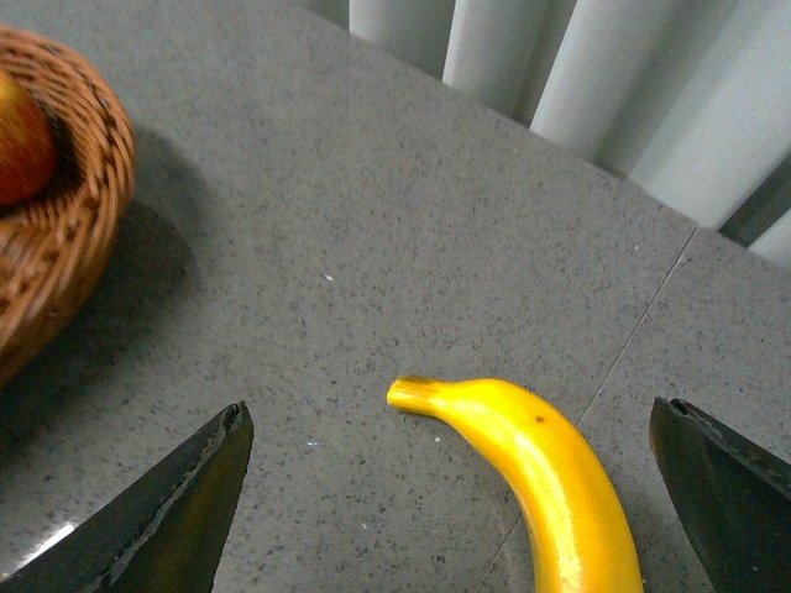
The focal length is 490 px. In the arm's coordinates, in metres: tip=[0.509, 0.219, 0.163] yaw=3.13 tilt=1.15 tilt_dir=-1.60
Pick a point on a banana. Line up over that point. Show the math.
Banana: pixel (581, 536)
Going straight down, the gripper lands at: (394, 537)
Gap right in the image: about 0.068 m
Gap up in the image: about -0.005 m
Image right, in the arm's axes = (cos(yaw), sin(yaw)) = (cos(3.13), sin(3.13)) = (-1.000, 0.012)
Image up, in the arm's axes = (-sin(yaw), cos(yaw)) = (-0.012, -1.000)
Move = gap right * image right + gap up * image up = 0.068 * (-1.000, 0.012) + (-0.005) * (-0.012, -1.000) = (-0.068, 0.006) m
New position = tip + move = (0.509, 0.219) + (-0.068, 0.006) = (0.441, 0.225) m
Length of the move = sqrt((-0.068)^2 + 0.006^2) = 0.068 m
Lined up before the move (within 0.02 m)? 0.068 >= 0.02, so no
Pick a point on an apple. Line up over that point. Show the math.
Apple: pixel (29, 157)
Going straight down, the gripper lands at: (394, 537)
Gap right in the image: about -0.191 m
Gap up in the image: about 0.159 m
Image right, in the arm's axes = (cos(yaw), sin(yaw)) = (cos(3.13), sin(3.13)) = (-1.000, 0.012)
Image up, in the arm's axes = (-sin(yaw), cos(yaw)) = (-0.012, -1.000)
Move = gap right * image right + gap up * image up = -0.191 * (-1.000, 0.012) + 0.159 * (-0.012, -1.000) = (0.189, -0.161) m
New position = tip + move = (0.509, 0.219) + (0.189, -0.161) = (0.698, 0.058) m
Length of the move = sqrt(0.189^2 + (-0.161)^2) = 0.248 m
Lined up before the move (within 0.02 m)? 0.248 >= 0.02, so no
